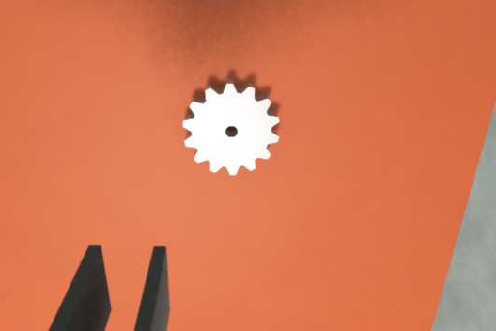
How does the arm need to move the fingertips, in the gripper frame, to reach the gear? Use m. Just the number. Count right and up and forward as positive.

(0.03, 0.01, 0.08)

move needed by the fingertips to reach the spot at (x=175, y=89), gripper frame
Use m. Just the number. Count right and up and forward as positive.

(0.00, 0.02, 0.09)

The spot at (x=51, y=246), left or right of the fingertips, and how much? Use m. Just the number. Use signs: + is right.

-0.07

How far ahead, along the approach direction, is the spot at (x=405, y=322) from the gripper fingers? Use m. Just the number.

0.09

Where do I need to move, side to side and up and down, to be pointing at the spot at (x=405, y=322)? Use m. Just the number. Positive means right and up.

(0.14, -0.13)

How far ahead of the fingertips is the spot at (x=51, y=246), measured along the gripper's pointing direction? Use m. Just the number.

0.09

